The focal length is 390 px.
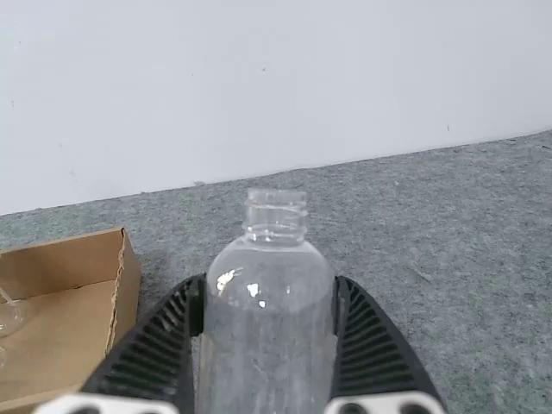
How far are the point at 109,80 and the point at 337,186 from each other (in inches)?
10.55

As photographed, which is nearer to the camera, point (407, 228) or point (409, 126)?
point (407, 228)

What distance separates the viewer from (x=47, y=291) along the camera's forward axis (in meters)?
0.33

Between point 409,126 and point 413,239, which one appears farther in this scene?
point 409,126

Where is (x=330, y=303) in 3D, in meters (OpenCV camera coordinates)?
(0.018, 0.030, 0.119)

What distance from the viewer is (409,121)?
1.524 feet

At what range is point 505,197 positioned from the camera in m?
0.34

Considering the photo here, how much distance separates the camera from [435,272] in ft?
0.94

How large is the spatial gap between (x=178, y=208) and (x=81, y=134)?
0.15m

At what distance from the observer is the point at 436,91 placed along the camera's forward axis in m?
0.45

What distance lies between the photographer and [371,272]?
29.6 cm

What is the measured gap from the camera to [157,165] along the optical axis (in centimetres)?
47.3

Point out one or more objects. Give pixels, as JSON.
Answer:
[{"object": "upright open-necked bottle", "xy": [268, 337]}]

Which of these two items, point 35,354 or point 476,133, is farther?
point 476,133

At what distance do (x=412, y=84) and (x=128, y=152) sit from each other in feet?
1.11

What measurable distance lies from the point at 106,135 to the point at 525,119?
502mm

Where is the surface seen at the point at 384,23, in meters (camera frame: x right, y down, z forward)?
(0.117, -0.191, 0.411)

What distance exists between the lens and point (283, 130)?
460mm
